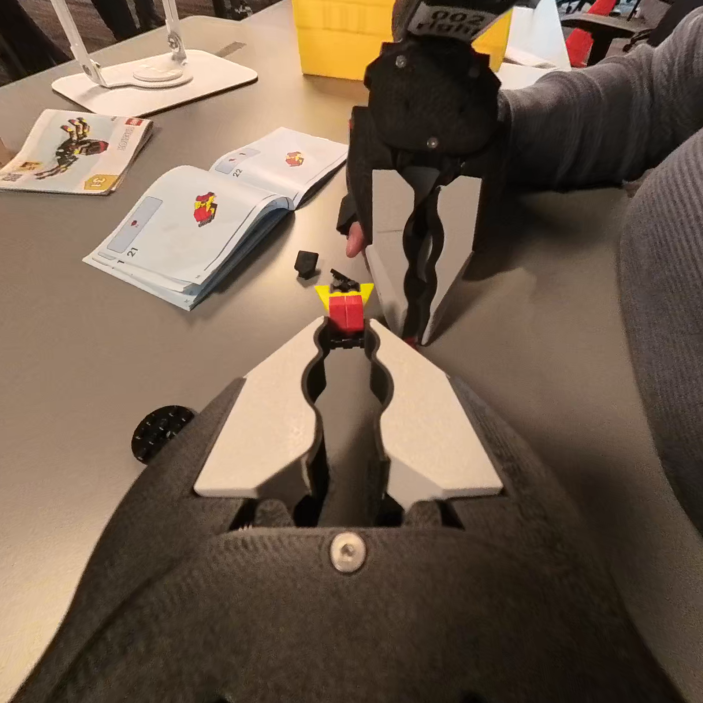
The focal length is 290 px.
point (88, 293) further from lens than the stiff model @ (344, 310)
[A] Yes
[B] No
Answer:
A
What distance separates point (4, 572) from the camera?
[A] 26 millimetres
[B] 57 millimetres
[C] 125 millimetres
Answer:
C
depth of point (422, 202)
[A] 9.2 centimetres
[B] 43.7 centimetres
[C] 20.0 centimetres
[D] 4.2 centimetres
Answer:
C
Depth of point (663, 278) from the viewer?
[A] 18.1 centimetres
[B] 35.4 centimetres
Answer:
A
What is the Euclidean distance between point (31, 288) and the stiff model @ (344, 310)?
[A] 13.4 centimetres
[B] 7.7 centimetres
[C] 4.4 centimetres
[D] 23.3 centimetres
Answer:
D
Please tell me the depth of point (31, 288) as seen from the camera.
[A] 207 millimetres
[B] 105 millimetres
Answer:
A
